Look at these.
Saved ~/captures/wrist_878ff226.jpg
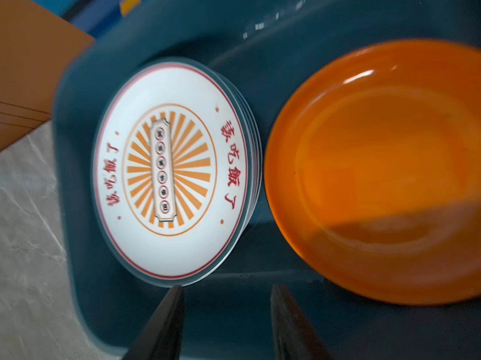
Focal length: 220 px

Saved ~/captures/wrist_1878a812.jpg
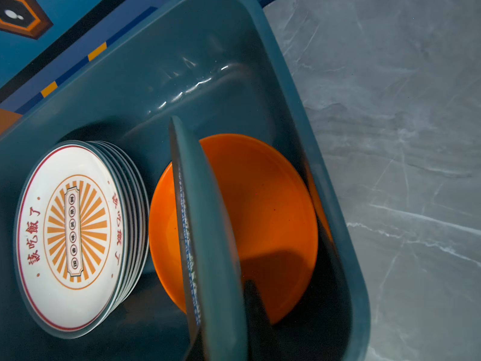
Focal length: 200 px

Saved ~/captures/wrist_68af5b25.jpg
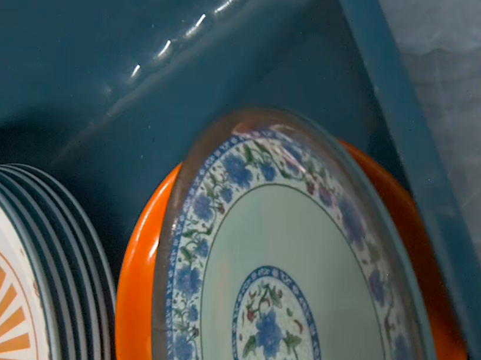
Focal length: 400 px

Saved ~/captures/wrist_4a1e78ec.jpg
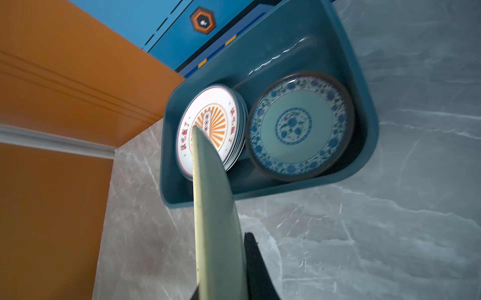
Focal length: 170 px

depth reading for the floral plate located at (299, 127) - 0.24 metres
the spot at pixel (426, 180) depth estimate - 0.17 metres
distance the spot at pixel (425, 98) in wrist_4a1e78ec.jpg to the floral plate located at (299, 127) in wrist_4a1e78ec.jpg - 0.13 metres
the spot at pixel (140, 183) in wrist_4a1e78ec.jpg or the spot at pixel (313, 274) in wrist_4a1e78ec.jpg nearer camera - the spot at pixel (313, 274) in wrist_4a1e78ec.jpg
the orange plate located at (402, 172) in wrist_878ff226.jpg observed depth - 0.15 metres
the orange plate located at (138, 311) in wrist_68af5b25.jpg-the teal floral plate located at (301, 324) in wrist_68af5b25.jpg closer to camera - the teal floral plate
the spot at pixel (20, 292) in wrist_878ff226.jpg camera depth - 0.37 metres
